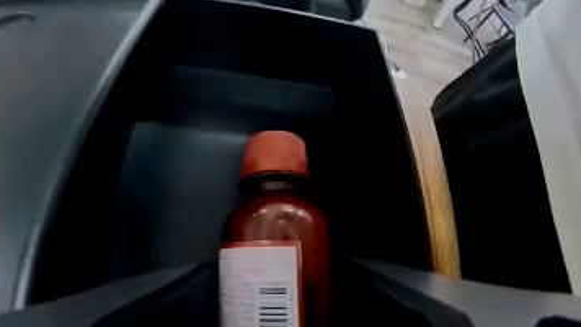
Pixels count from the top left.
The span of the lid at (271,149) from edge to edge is 16 mm.
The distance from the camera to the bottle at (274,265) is 78 mm.
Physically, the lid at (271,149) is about 25 mm in length.
